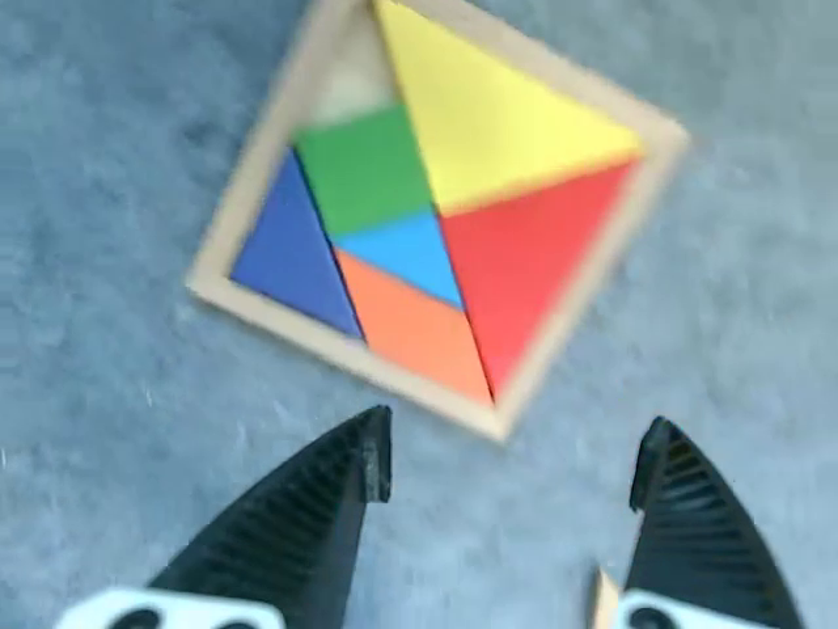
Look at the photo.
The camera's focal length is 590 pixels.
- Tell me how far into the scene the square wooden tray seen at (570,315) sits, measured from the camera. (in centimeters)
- The square wooden tray seen at (570,315) is at a depth of 19.6 cm.
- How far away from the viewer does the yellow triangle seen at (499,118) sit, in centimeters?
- The camera is separated from the yellow triangle seen at (499,118) by 18.1 cm.
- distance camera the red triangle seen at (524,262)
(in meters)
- Relative to the camera, the red triangle seen at (524,262) sits at a depth of 0.191 m.
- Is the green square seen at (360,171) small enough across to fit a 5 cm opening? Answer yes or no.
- yes
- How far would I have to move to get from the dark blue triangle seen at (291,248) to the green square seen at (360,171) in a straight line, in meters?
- The green square seen at (360,171) lies at a distance from the dark blue triangle seen at (291,248) of about 0.033 m.
